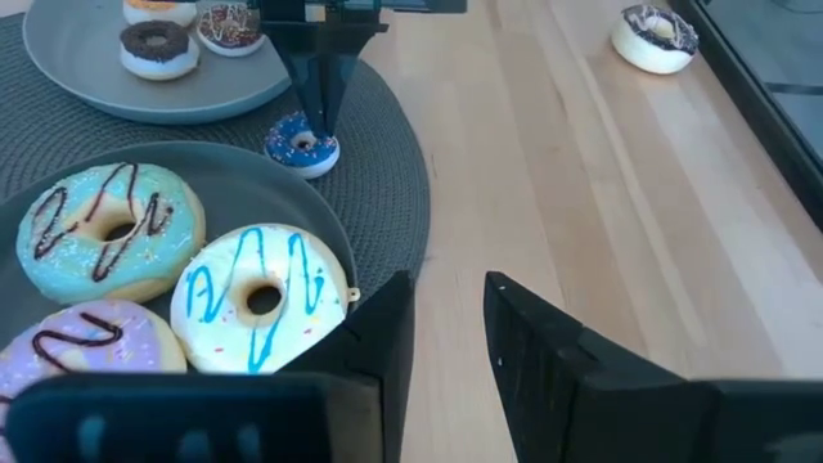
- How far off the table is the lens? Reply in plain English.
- The camera is 0.228 metres above the table.
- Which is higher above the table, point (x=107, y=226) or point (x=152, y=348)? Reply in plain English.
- Of point (x=107, y=226) and point (x=152, y=348), point (x=152, y=348) is higher.
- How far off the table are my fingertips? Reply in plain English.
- The tool tip's height over the table is 0.128 metres.
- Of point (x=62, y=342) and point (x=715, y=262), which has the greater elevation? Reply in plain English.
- The one that's higher is point (x=62, y=342).
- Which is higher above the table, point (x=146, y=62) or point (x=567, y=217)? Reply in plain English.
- Of point (x=146, y=62) and point (x=567, y=217), point (x=146, y=62) is higher.
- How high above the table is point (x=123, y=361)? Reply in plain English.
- Point (x=123, y=361) is 0.048 metres above the table.
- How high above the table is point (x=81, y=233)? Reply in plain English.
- Measured up from the table, point (x=81, y=233) is at 0.032 metres.
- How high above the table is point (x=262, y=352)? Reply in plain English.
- Point (x=262, y=352) is 0.037 metres above the table.
